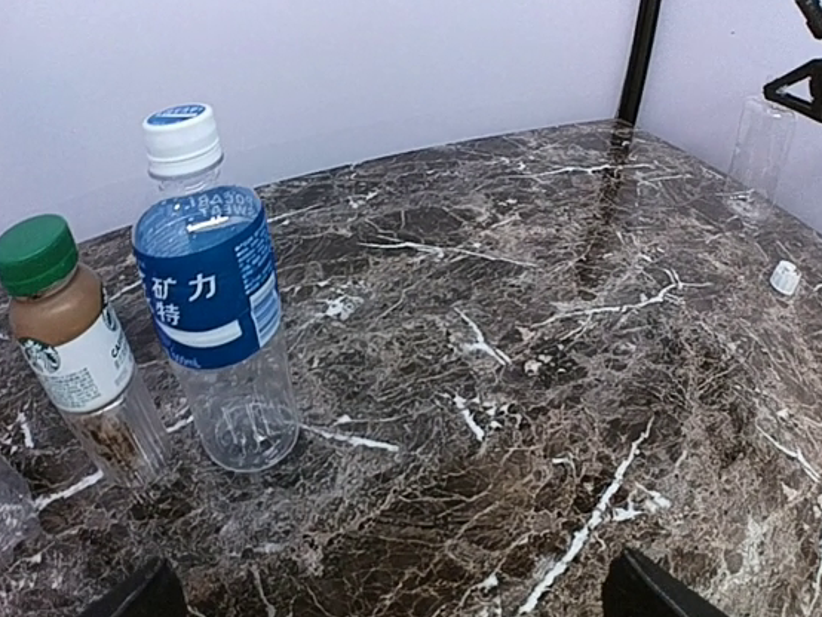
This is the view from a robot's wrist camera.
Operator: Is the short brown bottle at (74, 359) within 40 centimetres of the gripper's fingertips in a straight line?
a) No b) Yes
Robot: b
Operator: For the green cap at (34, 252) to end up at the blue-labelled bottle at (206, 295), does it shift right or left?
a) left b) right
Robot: b
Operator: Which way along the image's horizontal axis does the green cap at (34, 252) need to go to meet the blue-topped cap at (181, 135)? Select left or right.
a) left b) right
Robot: b
